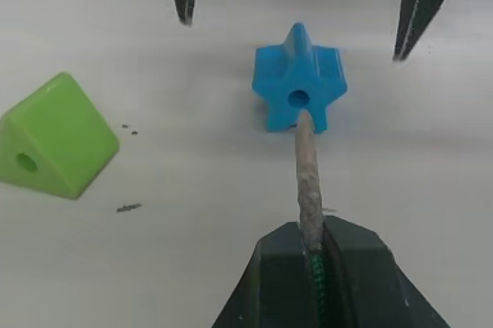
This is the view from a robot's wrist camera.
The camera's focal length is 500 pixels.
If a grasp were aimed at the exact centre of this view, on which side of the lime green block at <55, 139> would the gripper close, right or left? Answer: right
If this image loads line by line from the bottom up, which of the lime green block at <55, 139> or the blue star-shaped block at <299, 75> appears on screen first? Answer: the lime green block
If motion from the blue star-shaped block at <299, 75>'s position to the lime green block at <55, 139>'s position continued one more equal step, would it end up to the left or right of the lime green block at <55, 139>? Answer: left
